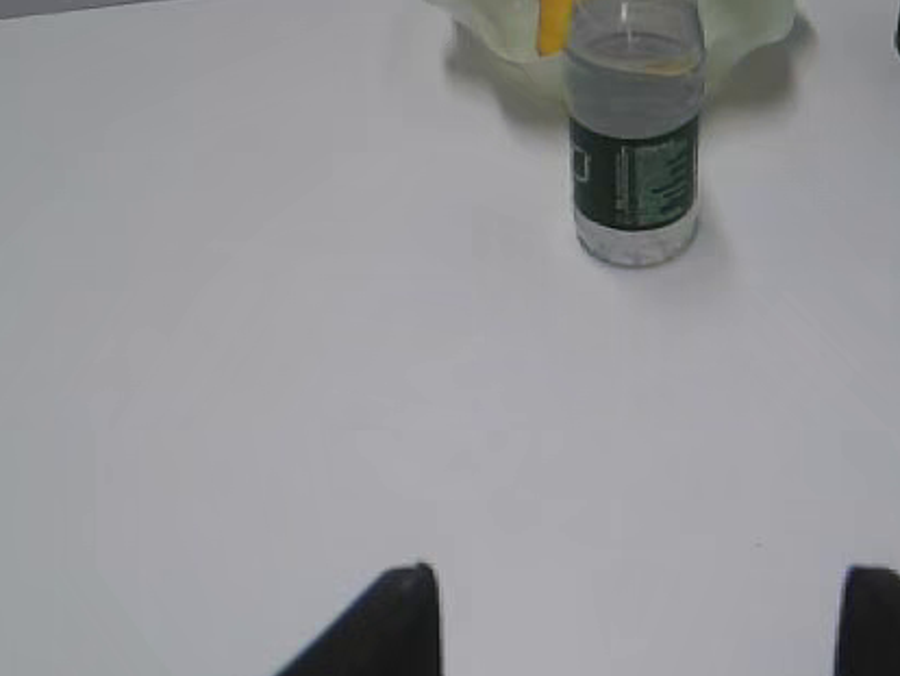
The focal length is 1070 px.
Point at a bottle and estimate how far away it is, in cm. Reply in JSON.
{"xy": [633, 57], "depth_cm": 42.3}
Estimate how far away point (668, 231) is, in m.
0.49
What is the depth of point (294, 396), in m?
0.45
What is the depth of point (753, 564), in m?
0.40
